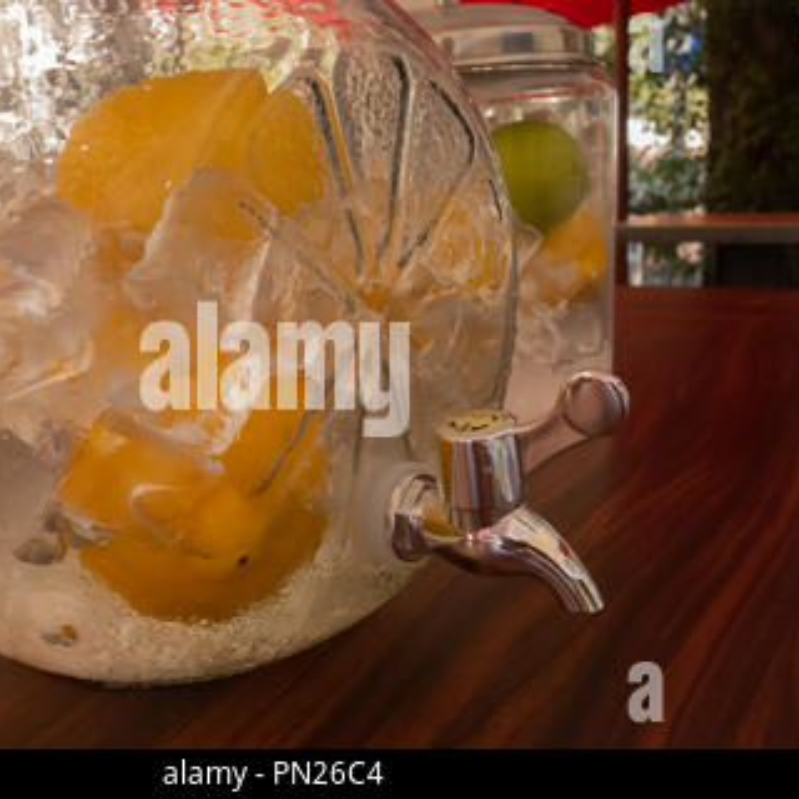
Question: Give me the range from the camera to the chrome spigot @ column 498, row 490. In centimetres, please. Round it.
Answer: 47 centimetres.

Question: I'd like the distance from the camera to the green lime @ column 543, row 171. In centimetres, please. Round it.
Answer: 79 centimetres.

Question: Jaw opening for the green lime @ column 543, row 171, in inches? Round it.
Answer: 2 inches.

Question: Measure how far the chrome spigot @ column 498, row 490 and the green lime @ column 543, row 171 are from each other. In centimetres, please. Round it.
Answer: 36 centimetres.

